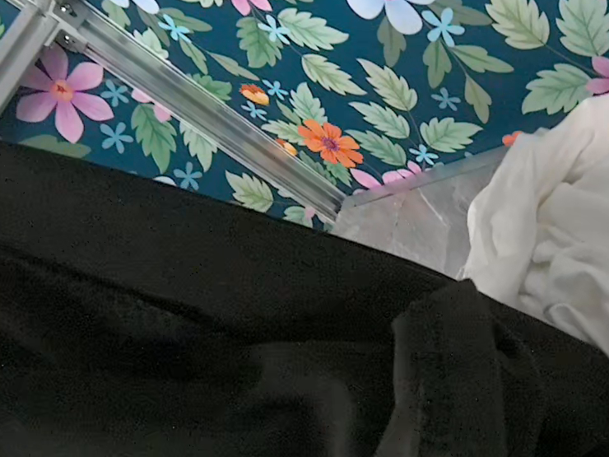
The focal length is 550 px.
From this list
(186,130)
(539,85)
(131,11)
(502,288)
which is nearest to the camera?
(502,288)

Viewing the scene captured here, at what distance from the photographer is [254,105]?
0.733 m

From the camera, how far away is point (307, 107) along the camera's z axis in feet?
2.221

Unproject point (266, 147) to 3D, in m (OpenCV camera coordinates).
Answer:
(-0.040, -0.099, 0.795)

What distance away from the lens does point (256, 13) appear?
58.3 centimetres

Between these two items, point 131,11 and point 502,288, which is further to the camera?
point 131,11

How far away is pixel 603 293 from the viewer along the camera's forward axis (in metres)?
0.245

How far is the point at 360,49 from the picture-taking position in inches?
21.80

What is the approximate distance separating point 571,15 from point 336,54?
238mm

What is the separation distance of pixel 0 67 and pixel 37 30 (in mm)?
55

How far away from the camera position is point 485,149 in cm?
58.0

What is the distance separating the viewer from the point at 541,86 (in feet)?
1.555

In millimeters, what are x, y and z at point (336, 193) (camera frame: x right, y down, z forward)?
(56, -45, 831)

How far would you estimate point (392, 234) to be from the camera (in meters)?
0.635

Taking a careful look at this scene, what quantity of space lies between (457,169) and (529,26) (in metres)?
0.201

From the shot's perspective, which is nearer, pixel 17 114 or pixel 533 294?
pixel 533 294

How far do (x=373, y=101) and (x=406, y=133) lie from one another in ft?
0.171

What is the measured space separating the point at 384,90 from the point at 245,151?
0.265m

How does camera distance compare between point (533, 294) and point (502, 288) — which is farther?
point (502, 288)

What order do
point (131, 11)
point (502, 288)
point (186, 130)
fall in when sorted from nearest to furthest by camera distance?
point (502, 288)
point (131, 11)
point (186, 130)

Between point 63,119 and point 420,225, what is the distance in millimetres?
420

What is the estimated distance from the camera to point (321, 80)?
62.0 centimetres

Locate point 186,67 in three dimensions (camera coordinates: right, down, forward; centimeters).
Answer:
(-12.7, -17.5, 72.6)
